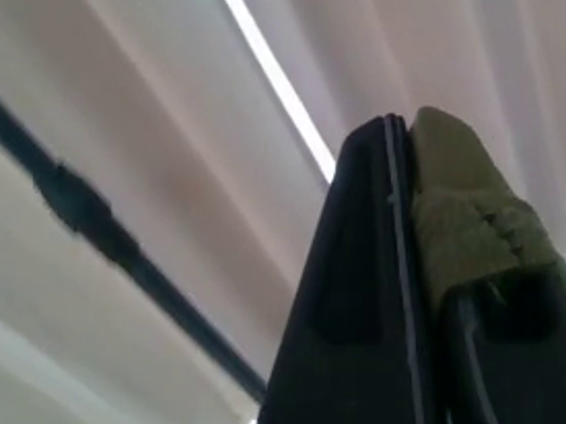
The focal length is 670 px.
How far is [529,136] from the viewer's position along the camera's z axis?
31.79 inches

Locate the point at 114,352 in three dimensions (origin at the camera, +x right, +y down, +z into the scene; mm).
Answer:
(-212, 177, 898)

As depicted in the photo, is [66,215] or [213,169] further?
[213,169]

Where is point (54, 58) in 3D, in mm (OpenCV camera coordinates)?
(-196, -134, 599)

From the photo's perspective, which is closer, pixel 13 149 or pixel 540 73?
pixel 13 149

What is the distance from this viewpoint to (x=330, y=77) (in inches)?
25.38

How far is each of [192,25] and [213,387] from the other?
642mm

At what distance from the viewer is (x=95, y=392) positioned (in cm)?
90.8

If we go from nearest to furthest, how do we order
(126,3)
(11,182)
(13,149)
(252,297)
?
1. (13,149)
2. (126,3)
3. (11,182)
4. (252,297)

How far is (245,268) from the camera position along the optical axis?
0.882 m

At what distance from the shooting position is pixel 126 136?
0.682m

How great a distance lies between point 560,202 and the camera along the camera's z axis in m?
0.951

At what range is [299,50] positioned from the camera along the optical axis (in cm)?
60.9

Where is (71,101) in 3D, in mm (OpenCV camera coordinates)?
(-190, -101, 626)

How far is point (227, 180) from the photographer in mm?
775

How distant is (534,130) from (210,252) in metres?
0.424

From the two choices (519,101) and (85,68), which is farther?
(519,101)

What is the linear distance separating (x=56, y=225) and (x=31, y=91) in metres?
0.194

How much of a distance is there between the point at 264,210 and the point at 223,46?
25.6cm

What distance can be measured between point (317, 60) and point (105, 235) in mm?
261

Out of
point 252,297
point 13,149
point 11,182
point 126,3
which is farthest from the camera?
point 252,297

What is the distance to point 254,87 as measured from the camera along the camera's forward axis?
0.639 m

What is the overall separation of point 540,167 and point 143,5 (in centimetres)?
54.9
